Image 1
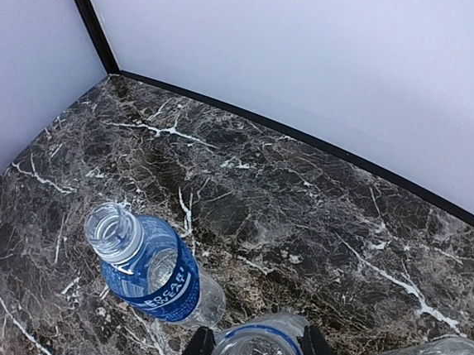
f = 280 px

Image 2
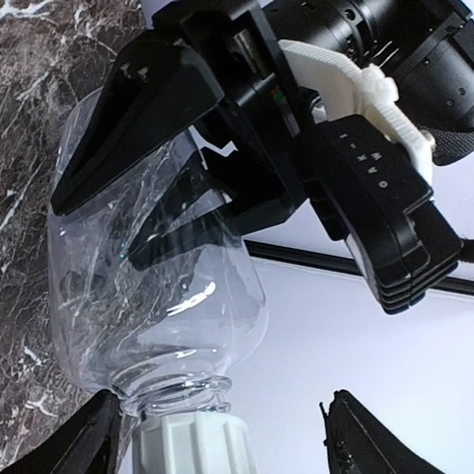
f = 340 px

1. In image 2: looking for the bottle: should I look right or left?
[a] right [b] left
[b] left
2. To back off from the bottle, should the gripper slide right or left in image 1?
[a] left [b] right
[b] right
